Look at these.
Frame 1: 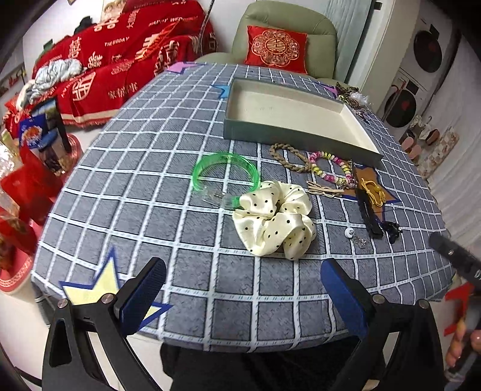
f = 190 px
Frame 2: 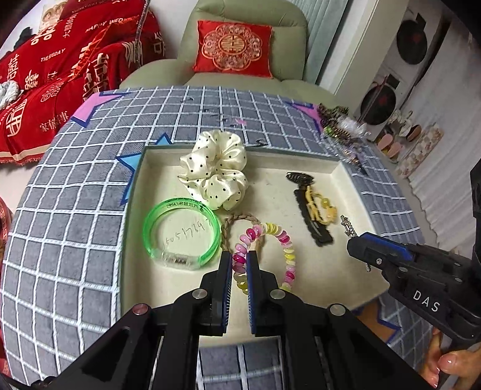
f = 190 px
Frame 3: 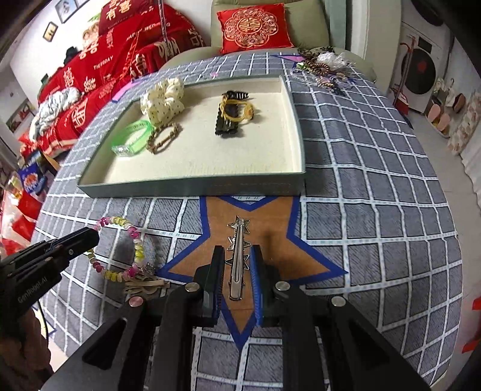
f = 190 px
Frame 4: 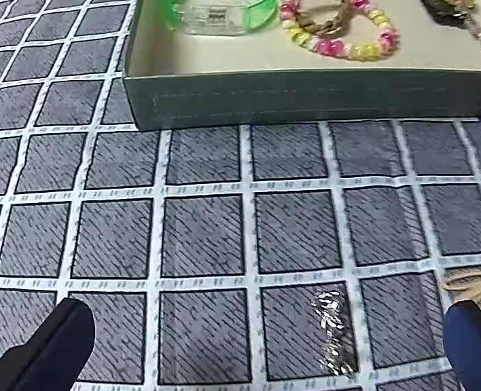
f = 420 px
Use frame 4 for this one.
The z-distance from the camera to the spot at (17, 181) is 18.9 centimetres.
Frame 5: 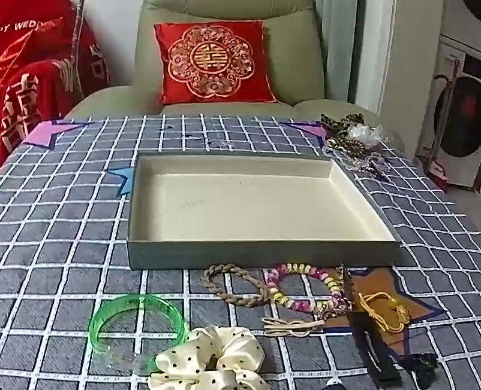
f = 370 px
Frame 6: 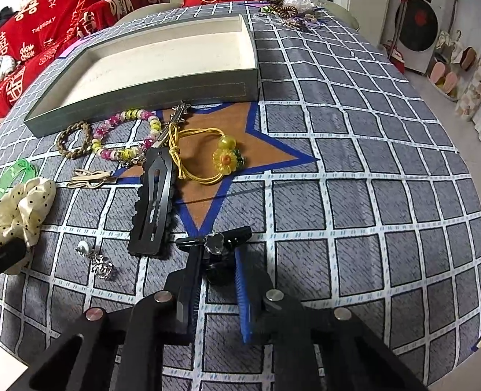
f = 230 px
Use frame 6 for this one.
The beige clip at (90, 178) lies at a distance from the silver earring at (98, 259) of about 7.4 centimetres.
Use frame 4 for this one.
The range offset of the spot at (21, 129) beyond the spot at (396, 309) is 5.7 centimetres.
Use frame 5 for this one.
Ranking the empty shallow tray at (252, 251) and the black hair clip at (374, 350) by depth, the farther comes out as the empty shallow tray.
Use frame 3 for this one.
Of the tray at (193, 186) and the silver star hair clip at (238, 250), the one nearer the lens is the silver star hair clip.
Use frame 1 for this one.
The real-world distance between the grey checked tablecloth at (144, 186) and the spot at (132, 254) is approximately 8.3 centimetres.
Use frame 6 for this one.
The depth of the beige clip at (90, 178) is 15.8 centimetres.
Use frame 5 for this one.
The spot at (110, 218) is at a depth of 41.1 centimetres.
